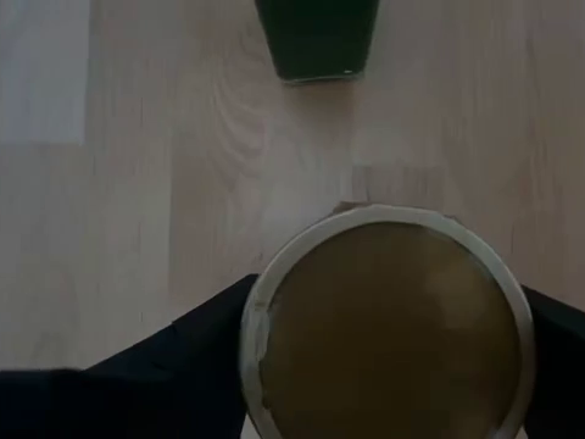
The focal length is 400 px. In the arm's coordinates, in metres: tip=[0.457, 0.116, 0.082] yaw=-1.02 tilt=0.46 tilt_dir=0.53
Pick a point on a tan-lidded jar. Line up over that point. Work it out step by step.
Tan-lidded jar: at (388, 323)
Spot straight below the gripper: (374, 287)
Gap right in the image ≈ 0.000 m
Gap up in the image ≈ -0.006 m
Image right, in the arm's axes = (cos(yaw), sin(yaw)) = (cos(-1.02), sin(-1.02)) = (0.523, -0.852)
Image up, in the arm's axes = (-sin(yaw), cos(yaw)) = (0.852, 0.523)
Move = gap right × image right + gap up × image up = 0.000 × (0.523, -0.852) + (-0.006) × (0.852, 0.523) = (-0.005, -0.003) m
Goal = tip + move = (0.457, 0.116) + (-0.005, -0.003) = (0.452, 0.113) m
Length of the move = √((-0.005)² + (-0.003)²) = 0.006 m
Lined up before moving (within 0.02 m)? 0.006 < 0.02, so yes
